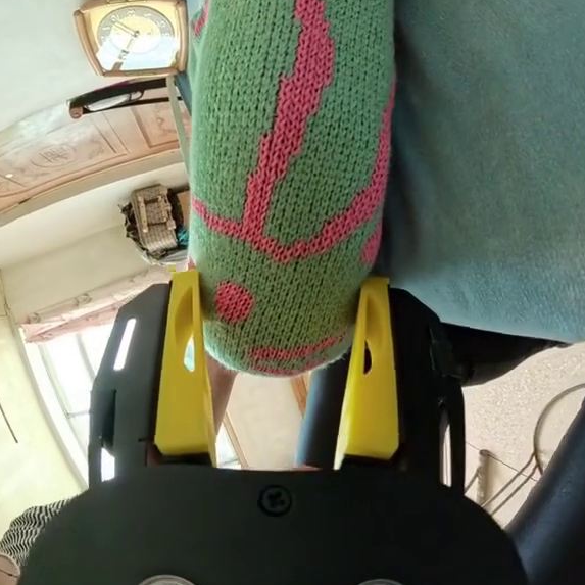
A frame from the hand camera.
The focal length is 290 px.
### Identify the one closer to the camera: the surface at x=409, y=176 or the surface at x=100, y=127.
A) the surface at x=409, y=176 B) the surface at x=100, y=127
A) the surface at x=409, y=176

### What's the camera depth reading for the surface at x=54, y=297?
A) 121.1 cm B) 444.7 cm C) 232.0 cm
C) 232.0 cm

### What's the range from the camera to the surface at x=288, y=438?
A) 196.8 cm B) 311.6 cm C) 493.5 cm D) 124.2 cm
B) 311.6 cm

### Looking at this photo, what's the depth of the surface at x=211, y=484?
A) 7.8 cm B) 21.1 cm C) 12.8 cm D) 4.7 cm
D) 4.7 cm

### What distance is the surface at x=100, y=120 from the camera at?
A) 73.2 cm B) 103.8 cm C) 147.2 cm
B) 103.8 cm

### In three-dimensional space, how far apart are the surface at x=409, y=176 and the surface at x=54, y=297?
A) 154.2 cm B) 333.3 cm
B) 333.3 cm

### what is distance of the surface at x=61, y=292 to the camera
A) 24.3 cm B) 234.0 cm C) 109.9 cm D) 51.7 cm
B) 234.0 cm

